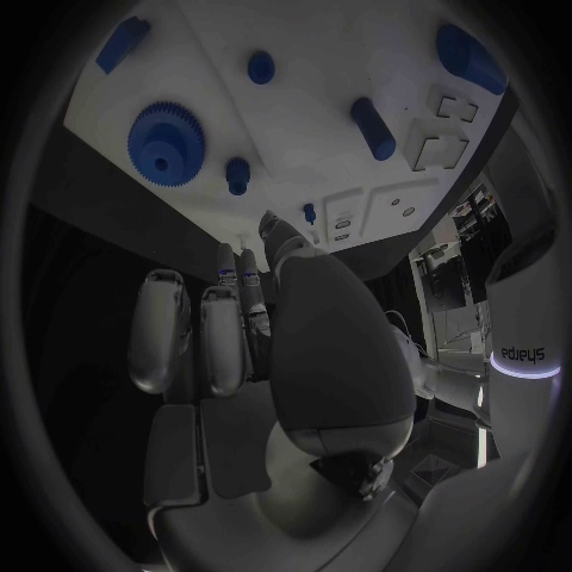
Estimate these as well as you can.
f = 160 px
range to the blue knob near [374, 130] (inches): 2.7
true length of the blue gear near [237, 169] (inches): 1.1
